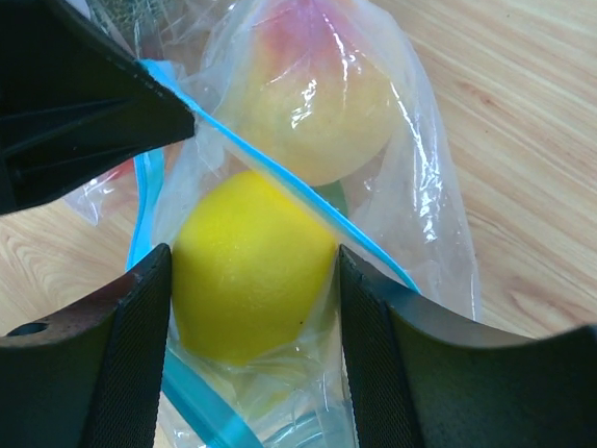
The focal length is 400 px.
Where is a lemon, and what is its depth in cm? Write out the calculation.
Pixel: (254, 256)
Opposite edges: (197, 354), (288, 198)
Apparent size = √((288 − 197)² + (354 − 198)²) = 181 px
True size ≈ 6.6 cm
Depth = focal length × true size ÷ apparent size = 400 × 6.6 ÷ 181 = 14.6 cm
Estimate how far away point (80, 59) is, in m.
0.12
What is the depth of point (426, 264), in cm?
23.8
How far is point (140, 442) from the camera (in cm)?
10.6
